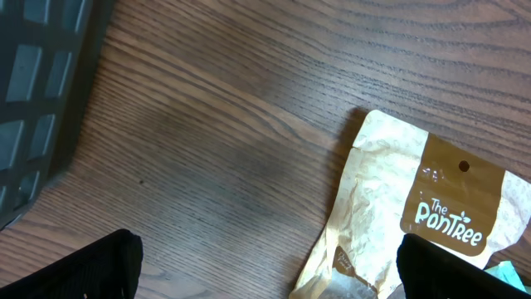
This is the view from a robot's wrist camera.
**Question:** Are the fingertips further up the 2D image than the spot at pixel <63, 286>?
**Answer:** yes

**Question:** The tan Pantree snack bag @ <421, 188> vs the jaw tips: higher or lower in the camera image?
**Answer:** higher

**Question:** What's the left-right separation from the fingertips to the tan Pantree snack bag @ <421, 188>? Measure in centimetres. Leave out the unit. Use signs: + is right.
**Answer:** 10.0

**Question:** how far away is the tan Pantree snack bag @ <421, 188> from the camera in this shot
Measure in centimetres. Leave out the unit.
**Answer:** 17.2

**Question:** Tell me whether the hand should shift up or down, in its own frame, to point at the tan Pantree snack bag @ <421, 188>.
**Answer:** down

